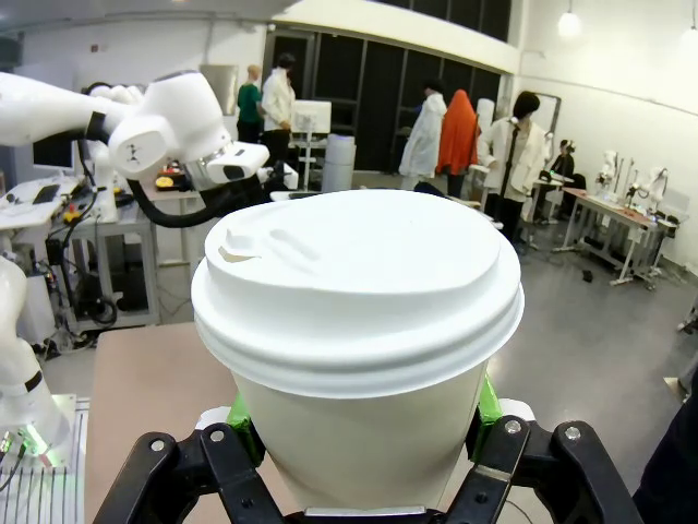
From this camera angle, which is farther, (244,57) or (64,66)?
(244,57)

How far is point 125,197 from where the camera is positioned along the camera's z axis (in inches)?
88.16

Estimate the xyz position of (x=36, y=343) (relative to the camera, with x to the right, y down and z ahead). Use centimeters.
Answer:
(-188.4, 44.0, 185.6)

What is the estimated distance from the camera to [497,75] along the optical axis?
7.542 meters

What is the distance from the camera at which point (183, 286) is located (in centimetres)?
277.0

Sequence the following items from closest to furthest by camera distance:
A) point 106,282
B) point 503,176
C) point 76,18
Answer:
point 106,282 < point 503,176 < point 76,18

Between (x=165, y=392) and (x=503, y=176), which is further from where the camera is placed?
(x=503, y=176)

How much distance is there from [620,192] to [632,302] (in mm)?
1874

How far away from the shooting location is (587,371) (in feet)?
7.915

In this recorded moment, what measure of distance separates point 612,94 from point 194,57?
656.1cm

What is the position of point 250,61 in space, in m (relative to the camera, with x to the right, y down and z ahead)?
(-1.587, -3.377, 5.723)

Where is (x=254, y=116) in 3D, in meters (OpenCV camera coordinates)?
(-1.109, -1.824, 4.401)

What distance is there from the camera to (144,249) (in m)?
1.997

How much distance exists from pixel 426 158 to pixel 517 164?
0.861m

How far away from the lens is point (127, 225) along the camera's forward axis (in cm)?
188.0

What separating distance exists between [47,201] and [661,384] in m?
4.408

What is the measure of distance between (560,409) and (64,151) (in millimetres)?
3728

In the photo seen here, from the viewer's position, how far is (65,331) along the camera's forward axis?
2040mm

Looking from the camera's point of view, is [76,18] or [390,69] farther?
[390,69]

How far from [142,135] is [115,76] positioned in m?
6.044

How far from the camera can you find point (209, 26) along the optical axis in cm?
513.4

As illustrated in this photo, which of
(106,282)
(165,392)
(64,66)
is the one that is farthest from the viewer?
(64,66)

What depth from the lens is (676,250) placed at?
459.2 cm
